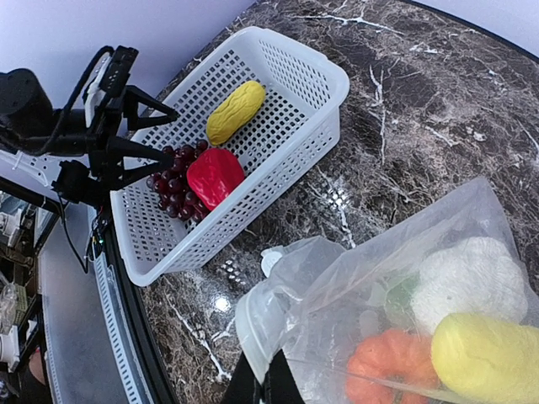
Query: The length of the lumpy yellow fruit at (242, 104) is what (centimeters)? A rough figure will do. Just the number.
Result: 12
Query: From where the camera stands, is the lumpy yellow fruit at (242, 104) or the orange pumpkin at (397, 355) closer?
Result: orange pumpkin
